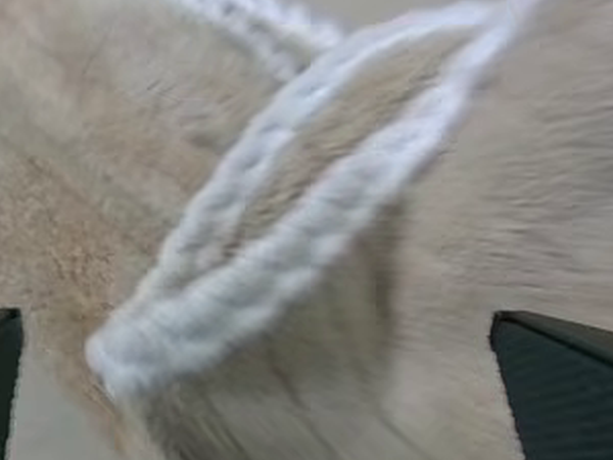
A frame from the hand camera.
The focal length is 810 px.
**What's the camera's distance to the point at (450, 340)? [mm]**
about 123 mm

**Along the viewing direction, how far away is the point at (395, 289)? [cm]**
about 12.5 cm

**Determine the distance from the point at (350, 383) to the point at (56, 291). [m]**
about 0.057 m

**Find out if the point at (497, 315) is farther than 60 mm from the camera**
yes

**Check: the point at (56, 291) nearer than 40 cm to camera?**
yes

